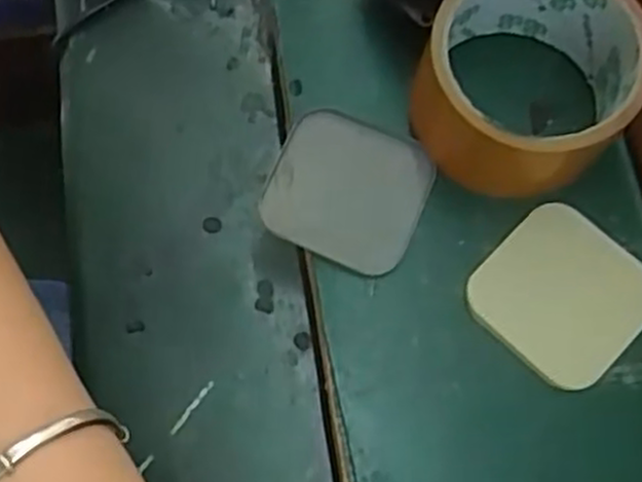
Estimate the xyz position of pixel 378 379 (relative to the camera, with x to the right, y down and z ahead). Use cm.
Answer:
(2.3, 5.6, 31.3)

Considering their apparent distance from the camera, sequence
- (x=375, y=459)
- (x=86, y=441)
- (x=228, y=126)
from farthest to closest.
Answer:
(x=228, y=126) > (x=375, y=459) > (x=86, y=441)

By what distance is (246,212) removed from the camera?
0.362 m

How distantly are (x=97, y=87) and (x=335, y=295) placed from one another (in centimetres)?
16.2

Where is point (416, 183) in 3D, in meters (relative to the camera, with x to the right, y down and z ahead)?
(0.041, -0.024, 0.342)

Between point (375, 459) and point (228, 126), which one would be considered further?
point (228, 126)

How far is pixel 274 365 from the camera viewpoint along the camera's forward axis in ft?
1.108

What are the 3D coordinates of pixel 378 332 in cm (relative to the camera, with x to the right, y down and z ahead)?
(2.3, 3.8, 31.9)

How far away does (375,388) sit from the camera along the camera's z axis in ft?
1.024

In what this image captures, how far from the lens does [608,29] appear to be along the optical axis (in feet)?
1.117

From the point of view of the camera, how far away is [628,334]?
0.324 metres

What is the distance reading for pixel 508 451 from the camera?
0.309 meters

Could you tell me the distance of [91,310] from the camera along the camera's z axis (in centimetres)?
34.6

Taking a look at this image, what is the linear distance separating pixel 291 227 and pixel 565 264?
11.5 cm

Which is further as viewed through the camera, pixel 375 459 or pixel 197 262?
pixel 197 262

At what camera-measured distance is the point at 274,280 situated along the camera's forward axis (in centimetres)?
35.2

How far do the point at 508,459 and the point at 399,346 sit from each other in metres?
0.062

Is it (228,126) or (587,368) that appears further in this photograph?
(228,126)

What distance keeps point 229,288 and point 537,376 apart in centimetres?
13.7

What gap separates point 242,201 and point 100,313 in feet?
0.276

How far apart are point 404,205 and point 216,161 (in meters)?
0.094

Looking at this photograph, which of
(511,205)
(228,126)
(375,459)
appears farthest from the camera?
(228,126)

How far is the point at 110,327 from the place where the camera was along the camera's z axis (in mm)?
342
